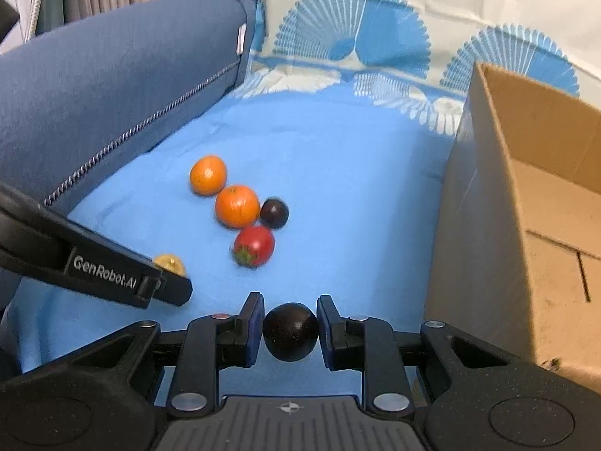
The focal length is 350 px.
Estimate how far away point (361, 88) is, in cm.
53.6
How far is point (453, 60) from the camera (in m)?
0.481
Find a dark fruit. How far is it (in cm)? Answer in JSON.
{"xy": [290, 330], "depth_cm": 12.8}
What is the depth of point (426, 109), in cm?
48.1
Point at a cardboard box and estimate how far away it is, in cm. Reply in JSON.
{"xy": [547, 171], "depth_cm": 33.7}
